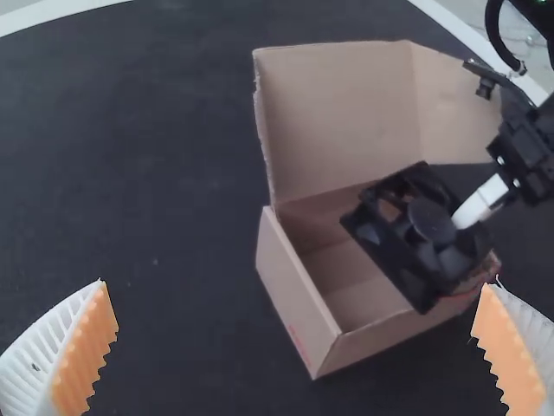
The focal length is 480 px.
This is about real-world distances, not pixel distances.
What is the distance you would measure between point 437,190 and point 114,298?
294 millimetres

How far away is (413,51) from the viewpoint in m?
0.408

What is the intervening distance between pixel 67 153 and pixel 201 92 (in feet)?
0.679

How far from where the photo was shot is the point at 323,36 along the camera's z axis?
30.81 inches

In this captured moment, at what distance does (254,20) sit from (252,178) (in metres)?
0.405

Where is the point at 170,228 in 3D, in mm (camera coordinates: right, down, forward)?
(-128, 12, 466)

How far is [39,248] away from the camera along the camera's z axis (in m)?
0.419

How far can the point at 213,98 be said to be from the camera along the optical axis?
2.020ft

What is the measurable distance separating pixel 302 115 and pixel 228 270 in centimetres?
16.4

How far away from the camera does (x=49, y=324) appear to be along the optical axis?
0.097 m

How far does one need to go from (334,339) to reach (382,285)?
14.6 cm

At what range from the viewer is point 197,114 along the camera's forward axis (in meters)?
0.589

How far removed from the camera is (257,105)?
334 mm

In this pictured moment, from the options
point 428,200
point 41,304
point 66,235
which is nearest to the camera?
point 428,200

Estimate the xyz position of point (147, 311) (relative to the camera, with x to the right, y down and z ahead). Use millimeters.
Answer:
(-135, 85, 403)

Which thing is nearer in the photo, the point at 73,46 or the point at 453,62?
the point at 453,62

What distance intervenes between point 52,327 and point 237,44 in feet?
2.281

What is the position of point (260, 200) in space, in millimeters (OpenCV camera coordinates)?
(-41, -17, 510)

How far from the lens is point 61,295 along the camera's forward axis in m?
0.393

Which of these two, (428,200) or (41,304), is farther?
(41,304)

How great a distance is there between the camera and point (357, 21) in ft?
2.805

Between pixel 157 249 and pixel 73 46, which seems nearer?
pixel 157 249

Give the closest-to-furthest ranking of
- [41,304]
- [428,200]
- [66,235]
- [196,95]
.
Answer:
[428,200] < [41,304] < [66,235] < [196,95]
